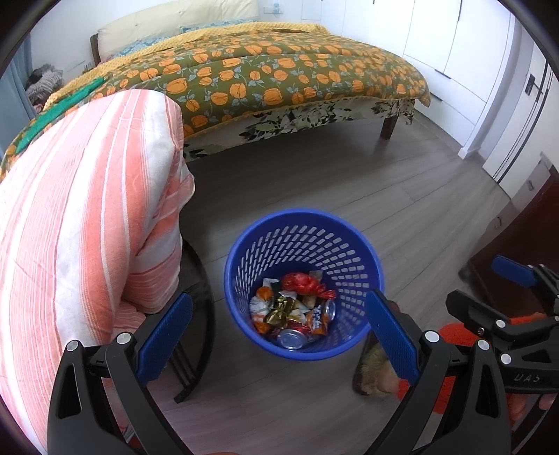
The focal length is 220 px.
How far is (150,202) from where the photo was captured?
4.96 inches

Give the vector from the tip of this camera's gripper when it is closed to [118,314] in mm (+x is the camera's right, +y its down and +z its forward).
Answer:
(-164, 47, 32)

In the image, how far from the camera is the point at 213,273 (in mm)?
573

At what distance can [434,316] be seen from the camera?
51.5 cm

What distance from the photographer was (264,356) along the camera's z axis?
483 mm

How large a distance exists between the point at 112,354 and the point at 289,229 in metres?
0.376

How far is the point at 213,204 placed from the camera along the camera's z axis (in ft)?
2.293

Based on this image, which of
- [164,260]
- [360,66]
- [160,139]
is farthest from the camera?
[360,66]

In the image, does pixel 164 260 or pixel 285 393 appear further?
pixel 285 393

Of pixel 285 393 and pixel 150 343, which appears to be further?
pixel 285 393

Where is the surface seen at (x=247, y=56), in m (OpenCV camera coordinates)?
(-0.083, -0.477, 0.420)

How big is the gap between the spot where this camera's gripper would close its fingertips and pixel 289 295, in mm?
340

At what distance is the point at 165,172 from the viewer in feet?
0.467

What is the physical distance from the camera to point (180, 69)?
1.209ft

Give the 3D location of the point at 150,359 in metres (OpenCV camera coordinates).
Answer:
(-0.048, 0.047, 0.060)

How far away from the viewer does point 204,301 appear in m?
0.532

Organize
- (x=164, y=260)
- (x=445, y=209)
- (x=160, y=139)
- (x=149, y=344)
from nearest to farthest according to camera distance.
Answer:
(x=149, y=344), (x=160, y=139), (x=164, y=260), (x=445, y=209)

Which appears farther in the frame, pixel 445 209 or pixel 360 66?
pixel 445 209

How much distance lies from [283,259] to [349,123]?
3.220 feet

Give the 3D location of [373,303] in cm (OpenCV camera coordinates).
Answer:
(4.7, 3.4, 9.5)

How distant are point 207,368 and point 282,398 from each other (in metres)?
0.207

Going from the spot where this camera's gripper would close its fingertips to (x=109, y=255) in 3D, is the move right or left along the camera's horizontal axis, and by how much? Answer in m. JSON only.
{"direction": "left", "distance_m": 0.093}

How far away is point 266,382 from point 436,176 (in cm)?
119.9

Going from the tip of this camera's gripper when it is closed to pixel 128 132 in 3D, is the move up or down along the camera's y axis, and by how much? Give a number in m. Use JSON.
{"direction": "up", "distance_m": 0.136}

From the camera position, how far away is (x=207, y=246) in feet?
2.018

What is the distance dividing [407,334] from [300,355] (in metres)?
0.224

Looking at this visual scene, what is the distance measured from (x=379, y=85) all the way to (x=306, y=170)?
0.448 m
